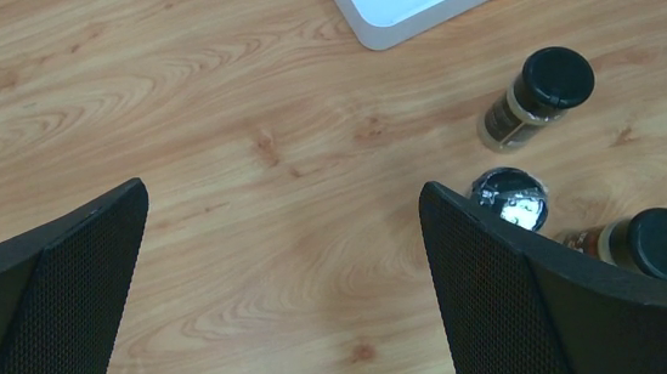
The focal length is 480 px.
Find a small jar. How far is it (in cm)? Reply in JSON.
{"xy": [554, 81], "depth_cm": 28.1}
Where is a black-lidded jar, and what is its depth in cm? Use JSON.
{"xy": [633, 244], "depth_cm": 24.9}
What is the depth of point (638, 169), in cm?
36.1
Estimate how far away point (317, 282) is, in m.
0.356
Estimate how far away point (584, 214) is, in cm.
35.4
